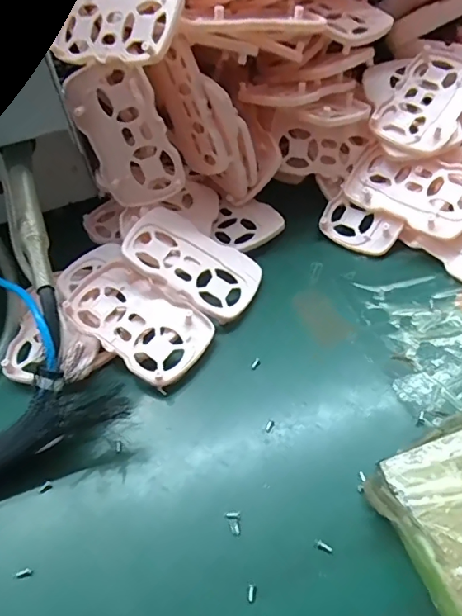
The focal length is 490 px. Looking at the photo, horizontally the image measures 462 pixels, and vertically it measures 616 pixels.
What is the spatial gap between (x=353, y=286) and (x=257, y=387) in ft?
0.327

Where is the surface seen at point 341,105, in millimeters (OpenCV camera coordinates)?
(81, -147, 354)

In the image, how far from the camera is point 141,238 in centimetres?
31.6

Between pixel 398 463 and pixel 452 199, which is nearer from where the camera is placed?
pixel 398 463

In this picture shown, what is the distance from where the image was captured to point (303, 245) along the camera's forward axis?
34.9 cm

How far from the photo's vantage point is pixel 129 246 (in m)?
0.304

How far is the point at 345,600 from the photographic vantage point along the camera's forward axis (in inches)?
8.13

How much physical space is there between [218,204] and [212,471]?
200mm

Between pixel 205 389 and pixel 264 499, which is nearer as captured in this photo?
pixel 264 499

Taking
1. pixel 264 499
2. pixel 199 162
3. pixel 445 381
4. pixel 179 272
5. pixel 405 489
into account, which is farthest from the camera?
pixel 199 162

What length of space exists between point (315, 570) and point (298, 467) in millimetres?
47

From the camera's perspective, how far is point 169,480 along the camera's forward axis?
24.8 cm

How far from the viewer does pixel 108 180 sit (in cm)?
32.7

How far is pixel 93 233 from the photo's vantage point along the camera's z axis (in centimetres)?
36.0

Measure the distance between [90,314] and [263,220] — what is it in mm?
141

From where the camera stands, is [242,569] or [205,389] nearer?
[242,569]

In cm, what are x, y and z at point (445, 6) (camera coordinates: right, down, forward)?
(15.6, -21.9, 35.4)

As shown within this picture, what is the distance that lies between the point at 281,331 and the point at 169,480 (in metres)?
0.110

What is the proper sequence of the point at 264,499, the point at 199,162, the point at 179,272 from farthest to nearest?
1. the point at 199,162
2. the point at 179,272
3. the point at 264,499

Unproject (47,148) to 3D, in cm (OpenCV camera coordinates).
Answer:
(-13.0, -11.3, 34.5)

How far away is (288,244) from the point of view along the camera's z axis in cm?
34.8

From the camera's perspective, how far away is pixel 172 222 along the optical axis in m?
0.325

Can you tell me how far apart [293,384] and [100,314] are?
0.125 metres
